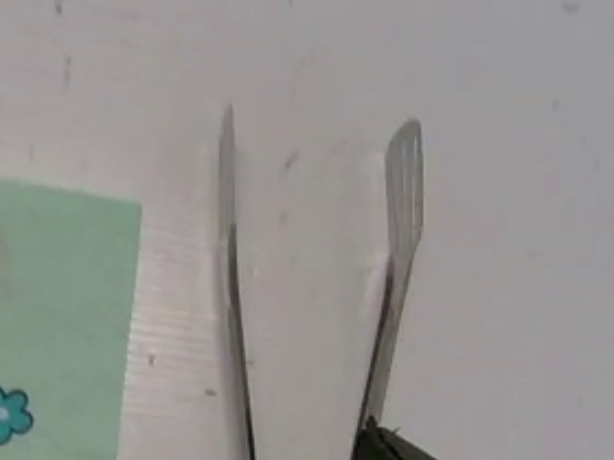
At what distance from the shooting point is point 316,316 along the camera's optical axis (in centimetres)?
38.4

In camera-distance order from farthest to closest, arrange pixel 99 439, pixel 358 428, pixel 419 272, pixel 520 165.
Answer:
1. pixel 520 165
2. pixel 419 272
3. pixel 358 428
4. pixel 99 439

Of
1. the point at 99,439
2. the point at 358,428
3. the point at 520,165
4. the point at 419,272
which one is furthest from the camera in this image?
the point at 520,165

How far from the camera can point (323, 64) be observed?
1.361 feet

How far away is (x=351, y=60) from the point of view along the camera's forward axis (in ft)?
1.38

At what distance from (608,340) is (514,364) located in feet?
0.16

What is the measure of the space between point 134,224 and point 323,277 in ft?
0.28

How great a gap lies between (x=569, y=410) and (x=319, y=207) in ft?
0.48

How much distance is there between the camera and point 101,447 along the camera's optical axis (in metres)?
0.34

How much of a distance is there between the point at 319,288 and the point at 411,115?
9.4 centimetres

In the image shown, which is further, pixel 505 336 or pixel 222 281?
pixel 505 336

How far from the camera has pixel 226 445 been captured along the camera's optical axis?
0.36 metres

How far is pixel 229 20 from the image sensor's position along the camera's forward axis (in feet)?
1.34

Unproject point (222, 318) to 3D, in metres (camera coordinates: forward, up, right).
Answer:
(0.372, -0.039, -0.037)

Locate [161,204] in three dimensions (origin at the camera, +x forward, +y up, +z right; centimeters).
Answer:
(37.7, 1.1, -6.4)

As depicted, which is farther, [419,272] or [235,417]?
[419,272]

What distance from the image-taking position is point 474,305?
1.332 feet

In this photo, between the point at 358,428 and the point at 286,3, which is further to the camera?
the point at 286,3

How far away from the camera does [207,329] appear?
0.37 m

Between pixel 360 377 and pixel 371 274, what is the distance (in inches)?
1.84

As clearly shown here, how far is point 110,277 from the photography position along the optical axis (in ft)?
1.19

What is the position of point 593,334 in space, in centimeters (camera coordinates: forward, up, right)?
(41.9, -4.9, 13.0)

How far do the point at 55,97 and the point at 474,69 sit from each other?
7.73 inches
